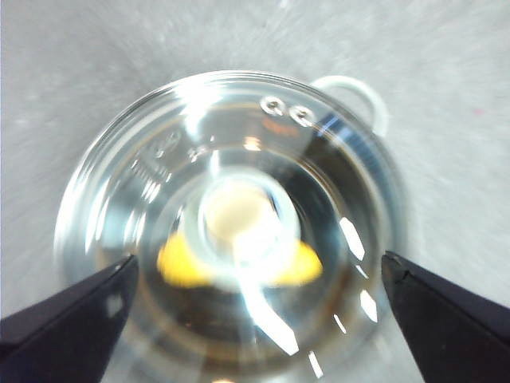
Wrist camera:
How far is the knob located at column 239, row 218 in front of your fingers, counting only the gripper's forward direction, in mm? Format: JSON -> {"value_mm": 62}
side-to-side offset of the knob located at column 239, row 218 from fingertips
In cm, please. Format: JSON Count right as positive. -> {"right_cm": -1.2}
